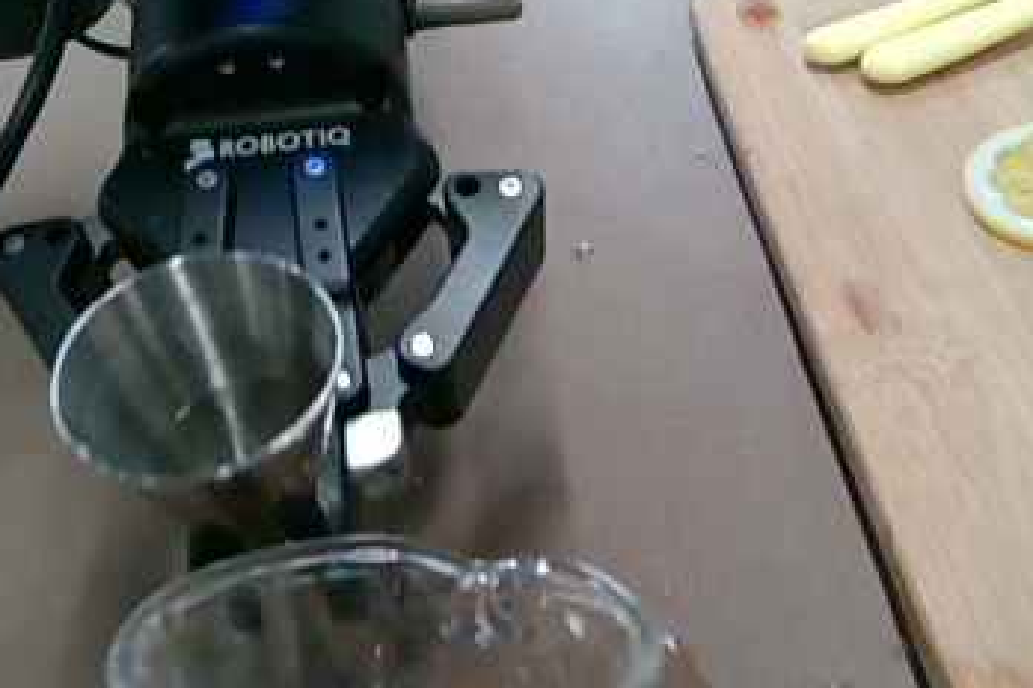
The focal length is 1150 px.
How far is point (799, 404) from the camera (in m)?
0.305
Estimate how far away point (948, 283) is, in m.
0.299
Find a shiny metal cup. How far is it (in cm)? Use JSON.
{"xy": [197, 372], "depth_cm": 23.3}
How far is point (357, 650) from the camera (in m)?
0.160
